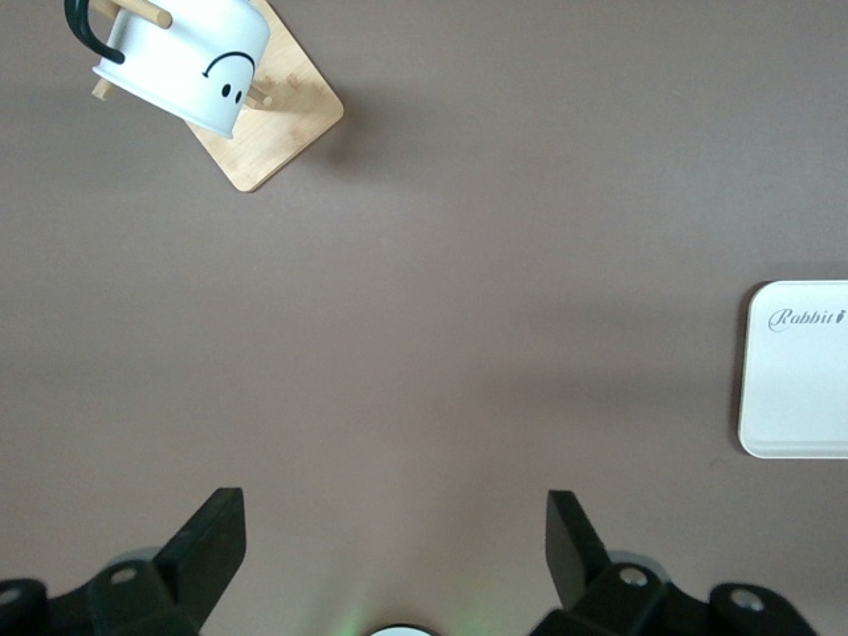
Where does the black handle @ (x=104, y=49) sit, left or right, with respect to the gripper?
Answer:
The answer is left.
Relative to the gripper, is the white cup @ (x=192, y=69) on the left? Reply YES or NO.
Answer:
YES.
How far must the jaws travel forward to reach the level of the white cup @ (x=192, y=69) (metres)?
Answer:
Still 0.183 metres.
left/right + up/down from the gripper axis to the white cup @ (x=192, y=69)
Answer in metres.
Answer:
In the gripper frame, pointing the fingers straight at the white cup @ (x=192, y=69) calls for a shift of 0.142 metres to the left and 0.211 metres up.
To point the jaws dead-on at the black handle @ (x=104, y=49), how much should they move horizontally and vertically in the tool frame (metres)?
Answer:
It's 0.188 metres to the left and 0.216 metres up in the gripper's frame.
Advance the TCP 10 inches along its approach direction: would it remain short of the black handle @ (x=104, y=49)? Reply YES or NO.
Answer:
NO.
